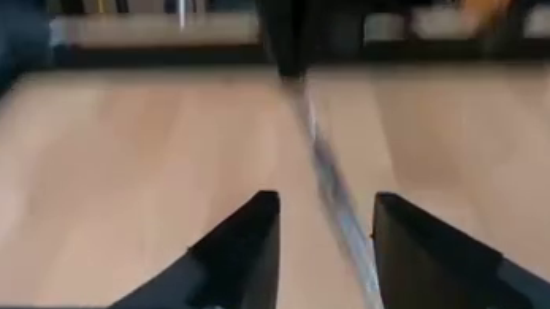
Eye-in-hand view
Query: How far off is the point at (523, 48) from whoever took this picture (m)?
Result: 0.557 meters
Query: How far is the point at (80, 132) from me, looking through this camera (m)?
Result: 0.470 meters
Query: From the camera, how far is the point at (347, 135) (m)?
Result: 0.449 meters
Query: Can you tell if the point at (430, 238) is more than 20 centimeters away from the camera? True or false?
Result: false
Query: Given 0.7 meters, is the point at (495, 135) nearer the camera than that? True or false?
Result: true
